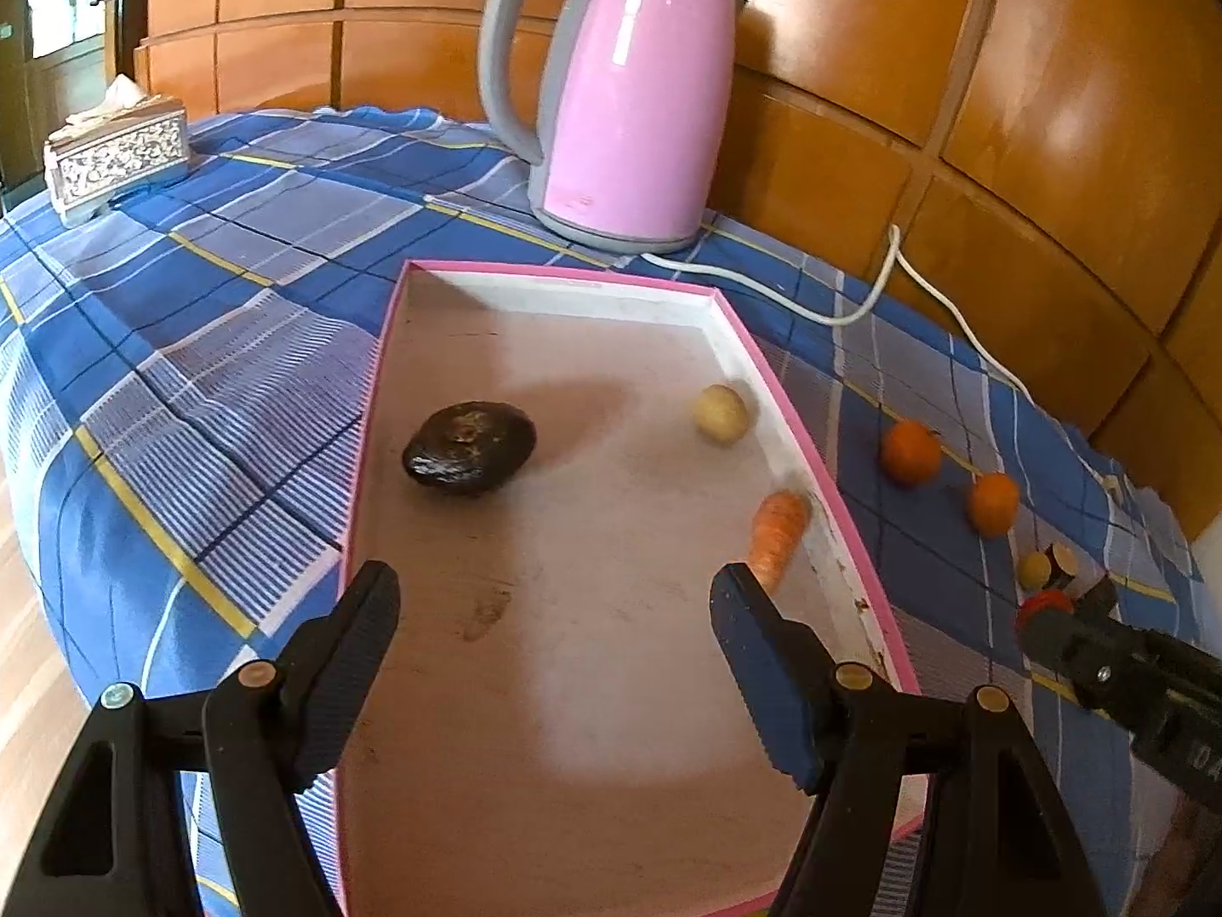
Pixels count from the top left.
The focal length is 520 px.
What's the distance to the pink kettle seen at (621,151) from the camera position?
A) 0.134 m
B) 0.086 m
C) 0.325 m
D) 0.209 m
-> C
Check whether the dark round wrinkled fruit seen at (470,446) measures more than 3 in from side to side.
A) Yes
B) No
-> B
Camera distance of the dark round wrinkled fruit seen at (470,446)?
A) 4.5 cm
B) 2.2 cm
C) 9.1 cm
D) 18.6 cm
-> D
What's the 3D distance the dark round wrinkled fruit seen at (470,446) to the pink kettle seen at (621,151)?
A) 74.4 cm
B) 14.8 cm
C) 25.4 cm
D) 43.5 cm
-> C
